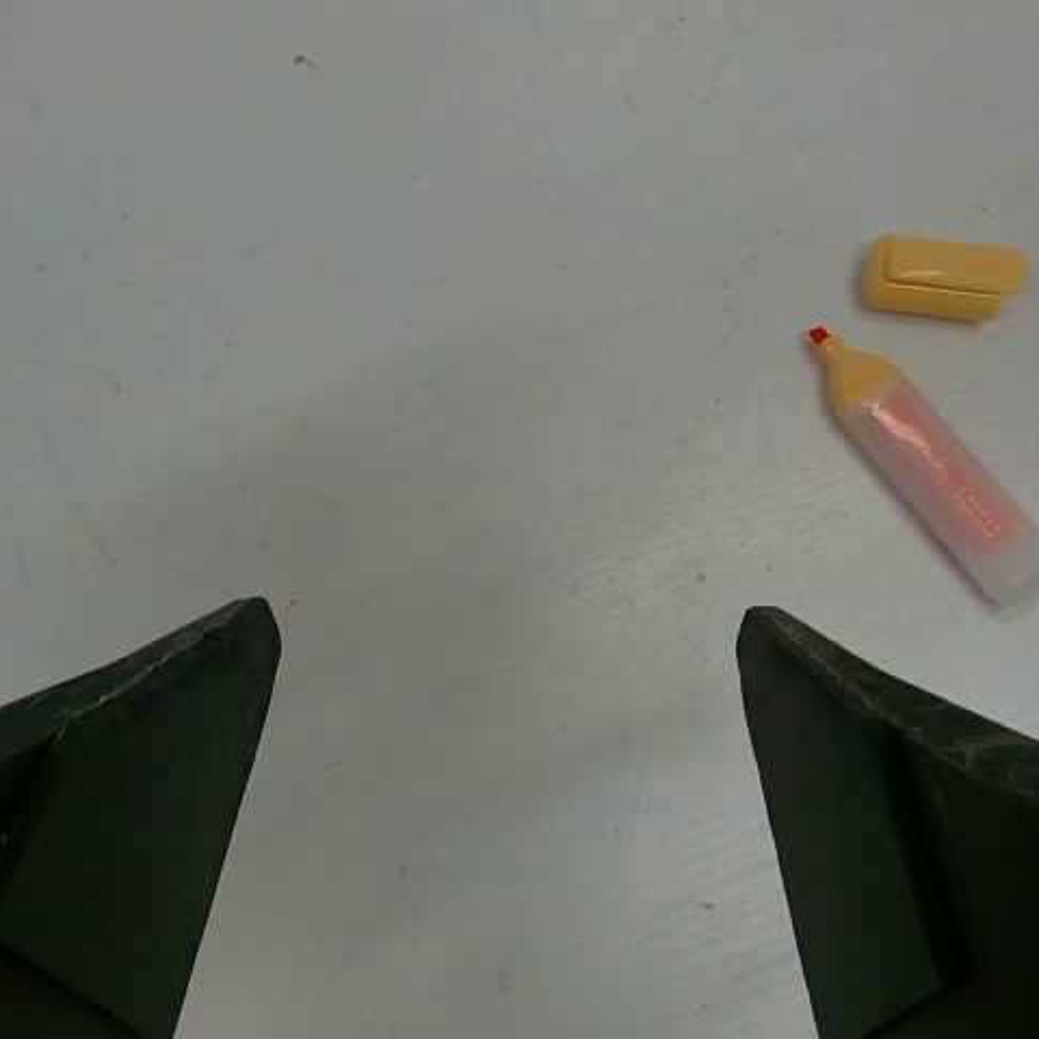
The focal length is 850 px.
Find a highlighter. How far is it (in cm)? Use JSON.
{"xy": [884, 412], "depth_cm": 26.0}
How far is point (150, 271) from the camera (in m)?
0.311
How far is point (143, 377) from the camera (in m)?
0.305
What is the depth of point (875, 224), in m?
0.282
